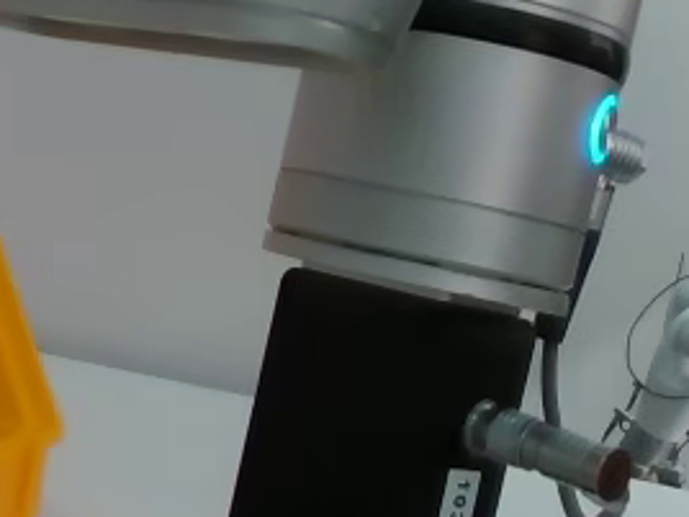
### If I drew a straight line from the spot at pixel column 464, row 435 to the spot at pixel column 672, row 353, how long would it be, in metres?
1.762 m

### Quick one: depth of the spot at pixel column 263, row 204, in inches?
33.1 in

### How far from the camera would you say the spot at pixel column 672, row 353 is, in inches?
77.6 in

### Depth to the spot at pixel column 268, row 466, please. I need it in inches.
10.3 in

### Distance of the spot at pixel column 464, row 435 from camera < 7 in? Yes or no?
no

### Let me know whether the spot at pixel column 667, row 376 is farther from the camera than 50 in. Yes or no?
yes

